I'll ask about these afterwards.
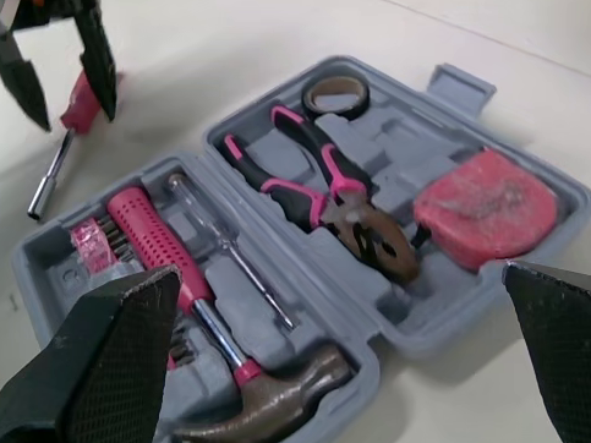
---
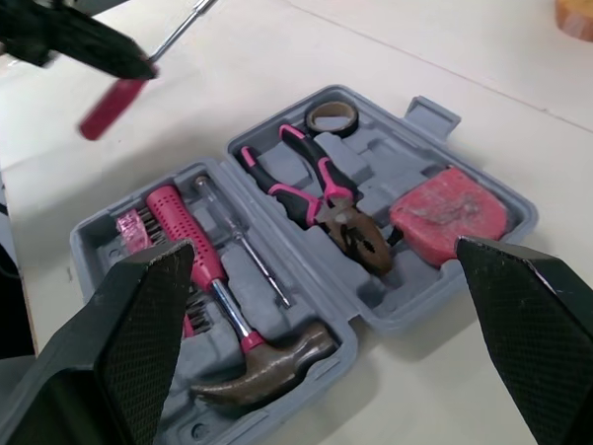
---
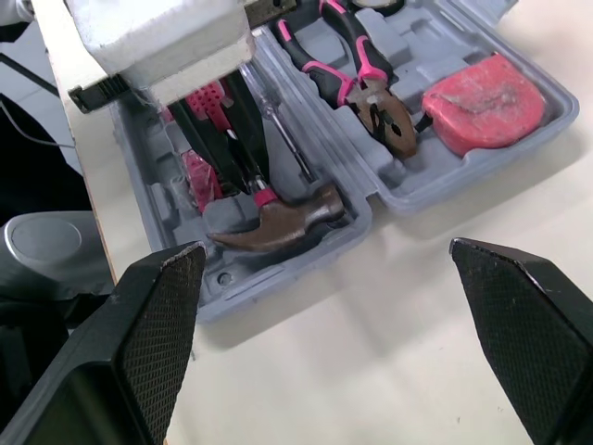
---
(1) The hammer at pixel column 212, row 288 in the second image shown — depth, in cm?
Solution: 23.2 centimeters
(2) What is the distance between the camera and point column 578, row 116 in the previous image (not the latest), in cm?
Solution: 29.2 centimeters
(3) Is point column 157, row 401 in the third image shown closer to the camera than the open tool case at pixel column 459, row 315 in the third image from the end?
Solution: yes
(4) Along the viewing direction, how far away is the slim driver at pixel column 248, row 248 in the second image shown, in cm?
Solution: 24.4 centimeters
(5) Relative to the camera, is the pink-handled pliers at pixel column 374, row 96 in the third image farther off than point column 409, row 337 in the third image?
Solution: yes
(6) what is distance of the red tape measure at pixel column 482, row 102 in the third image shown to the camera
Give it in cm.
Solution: 20.7 centimeters
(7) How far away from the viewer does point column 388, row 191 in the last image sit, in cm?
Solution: 20.1 centimeters
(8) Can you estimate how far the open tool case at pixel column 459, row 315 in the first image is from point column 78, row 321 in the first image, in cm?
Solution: 16.7 centimeters
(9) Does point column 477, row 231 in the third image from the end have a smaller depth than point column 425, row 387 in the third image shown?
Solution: no
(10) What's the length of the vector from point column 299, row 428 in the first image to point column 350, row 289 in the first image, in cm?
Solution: 6.5 centimeters
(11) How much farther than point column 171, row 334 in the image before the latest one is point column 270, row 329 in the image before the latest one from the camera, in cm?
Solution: 12.4 centimeters
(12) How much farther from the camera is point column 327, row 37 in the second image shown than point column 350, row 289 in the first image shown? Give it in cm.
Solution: 22.2 centimeters
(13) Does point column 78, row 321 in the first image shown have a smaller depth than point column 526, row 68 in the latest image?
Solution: yes
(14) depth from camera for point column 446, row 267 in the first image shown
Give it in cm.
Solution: 22.3 centimeters
